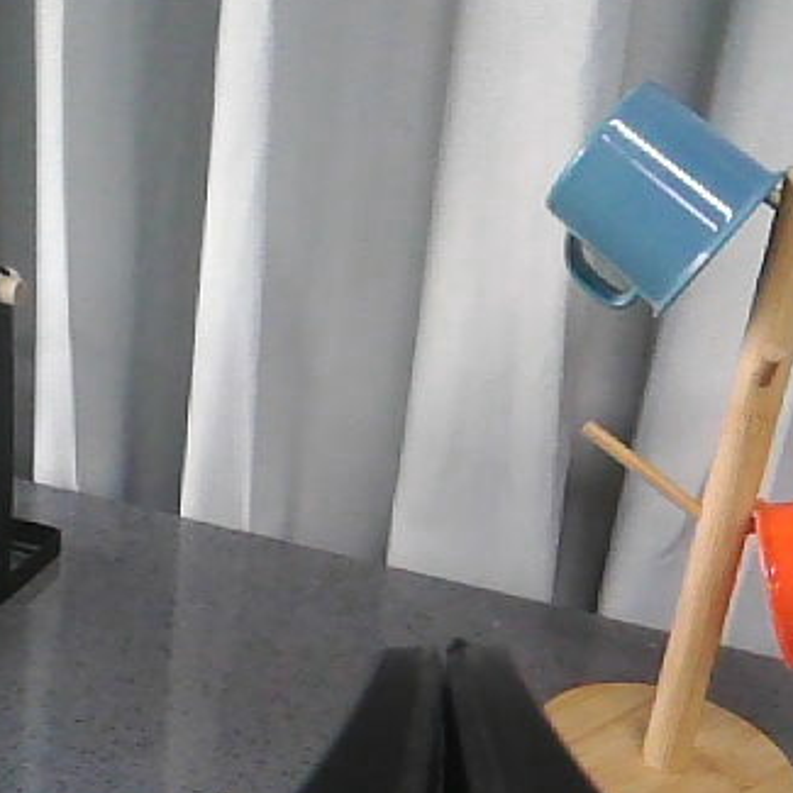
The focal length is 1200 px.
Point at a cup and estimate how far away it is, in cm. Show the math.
Position in the image: (650, 198)
Edges: (578, 280), (712, 128)
Apparent size = √((712 − 578)² + (280 − 128)²) = 203 px
Real size ≈ 8.6 cm
Distance = focal length × real size ÷ apparent size = 1200 × 8.6 ÷ 203 = 50.8 cm
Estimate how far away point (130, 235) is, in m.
0.733
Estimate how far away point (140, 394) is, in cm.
77.4
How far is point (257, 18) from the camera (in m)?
0.635
